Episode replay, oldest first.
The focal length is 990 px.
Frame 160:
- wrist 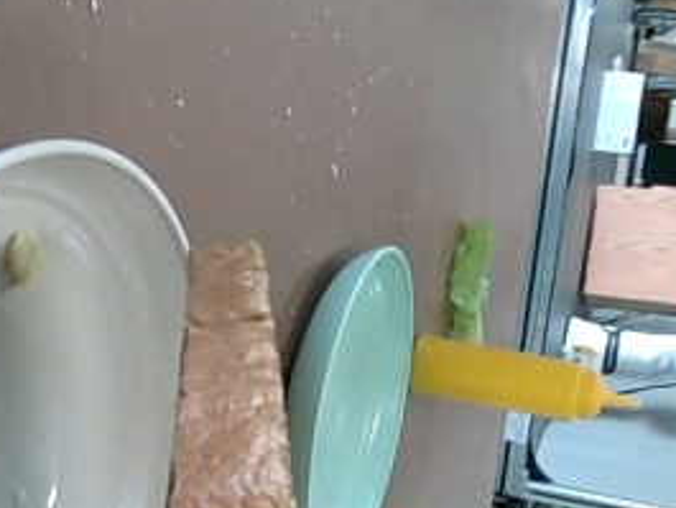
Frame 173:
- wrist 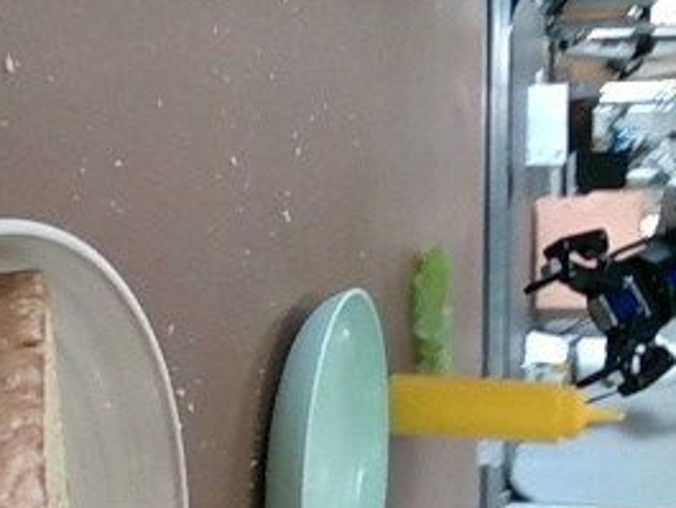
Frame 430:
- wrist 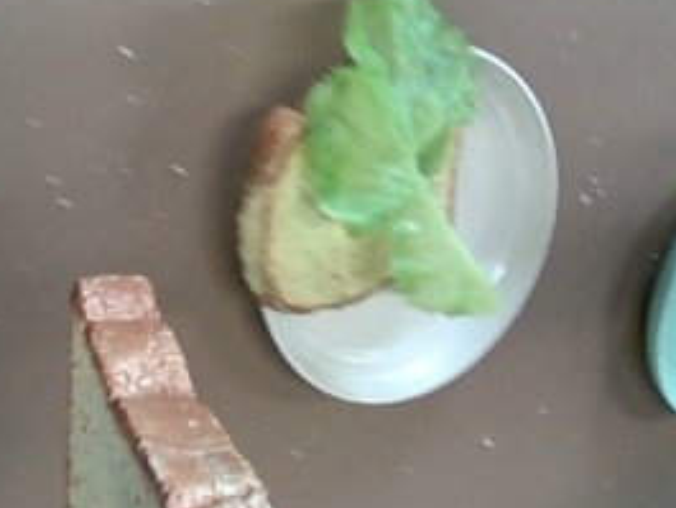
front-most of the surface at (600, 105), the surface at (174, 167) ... the surface at (174, 167)
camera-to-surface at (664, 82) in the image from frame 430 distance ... 64 centimeters
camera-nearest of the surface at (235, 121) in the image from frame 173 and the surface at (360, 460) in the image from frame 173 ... the surface at (235, 121) in the image from frame 173
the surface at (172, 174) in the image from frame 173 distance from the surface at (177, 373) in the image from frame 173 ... 7 centimeters
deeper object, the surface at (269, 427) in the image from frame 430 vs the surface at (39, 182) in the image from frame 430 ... the surface at (269, 427) in the image from frame 430
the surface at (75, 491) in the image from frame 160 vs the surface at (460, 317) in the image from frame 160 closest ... the surface at (75, 491) in the image from frame 160
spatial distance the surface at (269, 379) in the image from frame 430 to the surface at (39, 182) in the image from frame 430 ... 17 centimeters
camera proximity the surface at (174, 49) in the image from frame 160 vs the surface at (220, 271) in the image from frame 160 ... the surface at (220, 271) in the image from frame 160
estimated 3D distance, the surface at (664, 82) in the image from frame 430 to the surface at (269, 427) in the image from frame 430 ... 34 centimeters
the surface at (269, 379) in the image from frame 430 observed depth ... 53 centimeters
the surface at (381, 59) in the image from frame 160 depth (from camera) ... 59 centimeters
